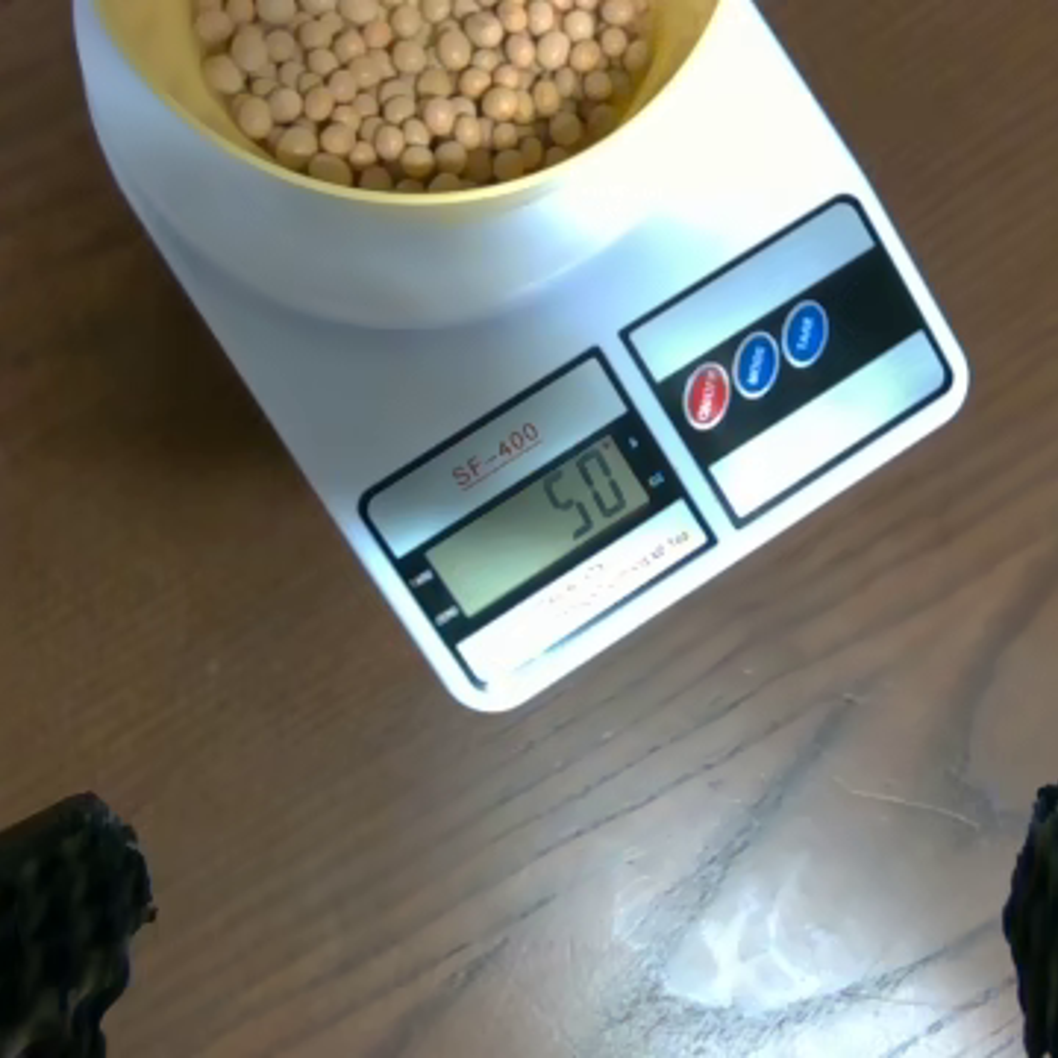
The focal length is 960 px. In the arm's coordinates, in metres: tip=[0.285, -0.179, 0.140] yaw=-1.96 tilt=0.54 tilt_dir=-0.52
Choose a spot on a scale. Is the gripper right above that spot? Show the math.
Scale: at (565, 451)
Where the gripper would land: (534, 708)
Gap right in the image ≈ 0.006 m
Gap up in the image ≈ 0.062 m
Image right, in the arm's axes = (cos(yaw), sin(yaw)) = (cos(-1.96), sin(-1.96)) = (-0.379, -0.925)
Image up, in the arm's axes = (-sin(yaw), cos(yaw)) = (0.925, -0.379)
Move = gap right · image right + gap up · image up = 0.006 · (-0.379, -0.925) + 0.062 · (0.925, -0.379) = (0.055, -0.029) m
Goal = tip + move = (0.285, -0.179) + (0.055, -0.029) = (0.340, -0.208) m
Length of the move = √(0.055² + (-0.029)²) = 0.062 m
Lined up (within 0.02 m)? 0.062 ≥ 0.02, so no
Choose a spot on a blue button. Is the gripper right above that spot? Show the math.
Blue button: at (806, 324)
Where the gripper would land: (534, 708)
Gap right in the image ≈ 0.063 m
Gap up in the image ≈ 0.094 m
Image right, in the arm's axes = (cos(yaw), sin(yaw)) = (cos(-1.96), sin(-1.96)) = (-0.379, -0.925)
Image up, in the arm's axes = (-sin(yaw), cos(yaw)) = (0.925, -0.379)
Move = gap right · image right + gap up · image up = 0.063 · (-0.379, -0.925) + 0.094 · (0.925, -0.379) = (0.063, -0.094) m
Goal = tip + move = (0.285, -0.179) + (0.063, -0.094) = (0.348, -0.273) m
Length of the move = √(0.063² + (-0.094)²) = 0.113 m
Lined up (within 0.02 m)? 0.113 ≥ 0.02, so no
